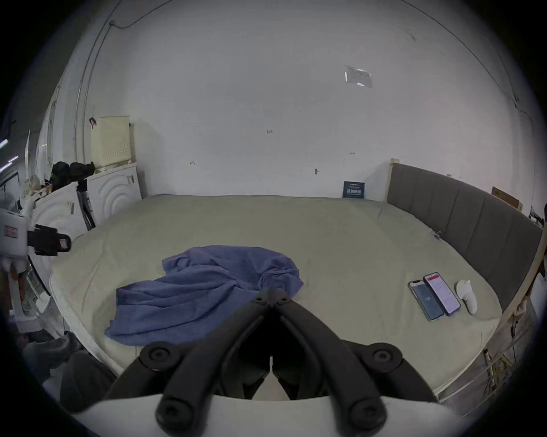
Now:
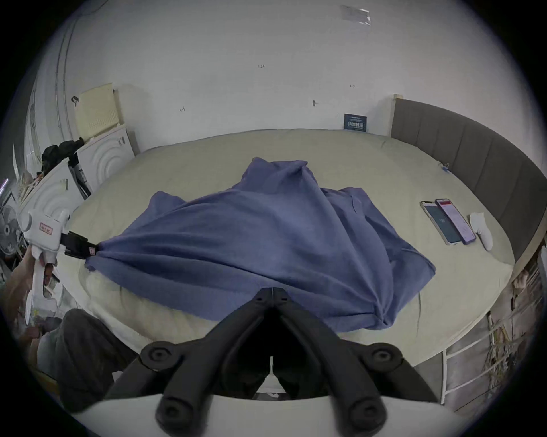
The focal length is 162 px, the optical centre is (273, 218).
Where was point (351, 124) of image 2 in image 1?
[350, 191]
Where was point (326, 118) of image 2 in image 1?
[326, 185]
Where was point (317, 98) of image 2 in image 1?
[319, 165]
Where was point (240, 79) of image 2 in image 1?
[249, 142]
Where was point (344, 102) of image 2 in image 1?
[344, 169]
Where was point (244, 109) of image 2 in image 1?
[251, 173]
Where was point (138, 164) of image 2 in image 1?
[144, 210]
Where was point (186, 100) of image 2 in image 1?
[197, 154]
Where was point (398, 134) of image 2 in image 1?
[393, 200]
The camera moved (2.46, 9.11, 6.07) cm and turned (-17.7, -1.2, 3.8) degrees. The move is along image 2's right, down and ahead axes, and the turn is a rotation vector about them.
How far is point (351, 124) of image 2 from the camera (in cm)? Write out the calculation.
In image 1: (350, 191)
Lens distortion: too large to triangulate
Estimated depth ≈ 94.8 cm
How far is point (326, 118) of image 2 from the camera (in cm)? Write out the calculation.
In image 1: (326, 185)
Lens distortion: too large to triangulate
Estimated depth ≈ 94.9 cm
